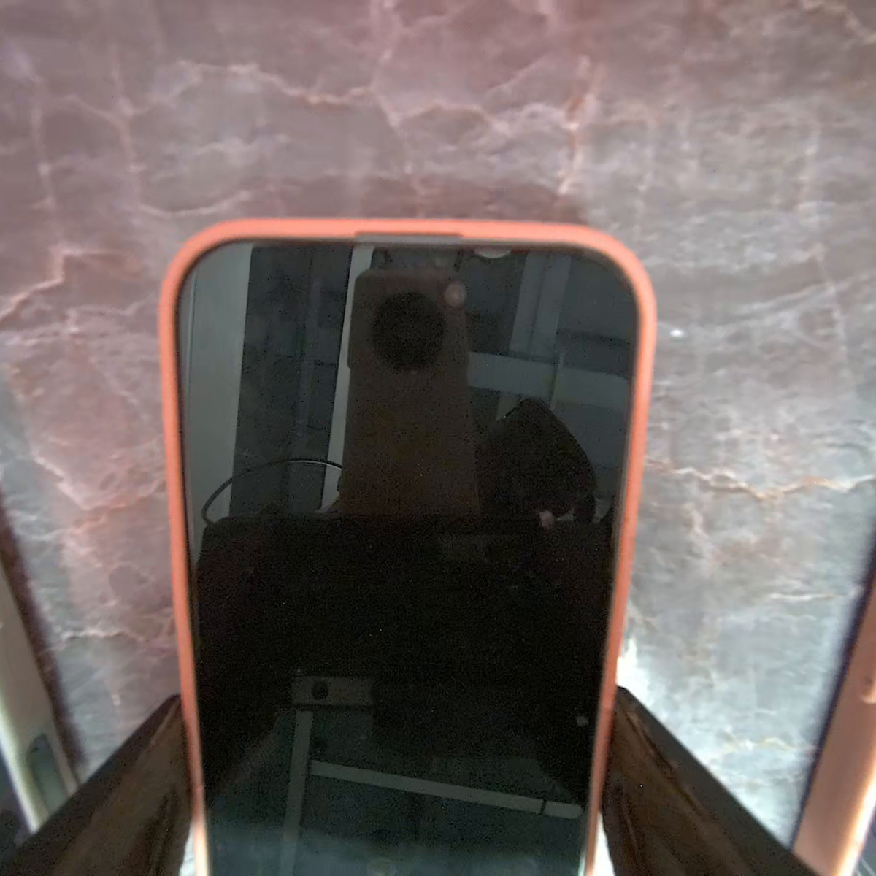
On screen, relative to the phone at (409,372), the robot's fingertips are lower.
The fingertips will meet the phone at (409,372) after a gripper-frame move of 0.2 centimetres right, 6.1 centimetres up and 1.1 centimetres forward.
